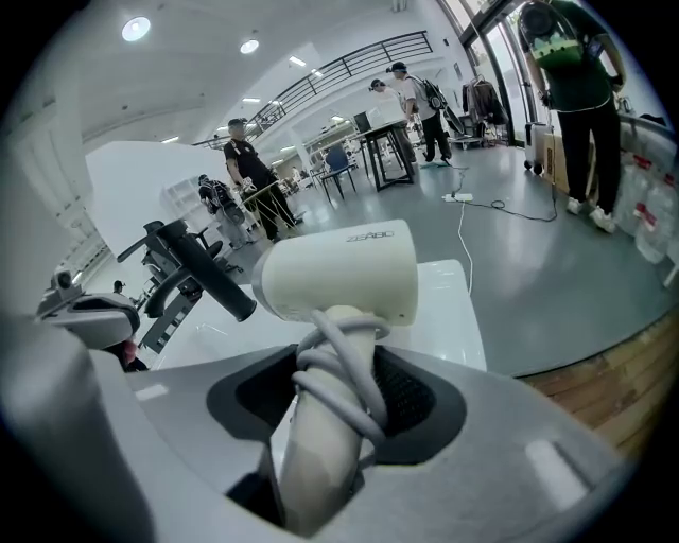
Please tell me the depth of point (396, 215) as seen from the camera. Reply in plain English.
Looks like 127.6 cm.
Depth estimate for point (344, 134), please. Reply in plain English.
485.2 cm or so.
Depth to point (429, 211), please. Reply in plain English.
Its depth is about 112.7 cm.
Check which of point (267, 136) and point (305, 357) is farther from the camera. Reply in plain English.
Point (267, 136), by depth.
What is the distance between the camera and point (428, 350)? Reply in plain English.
Roughly 10.6 cm from the viewpoint.
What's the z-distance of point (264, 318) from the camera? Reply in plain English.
That's 21.7 cm.
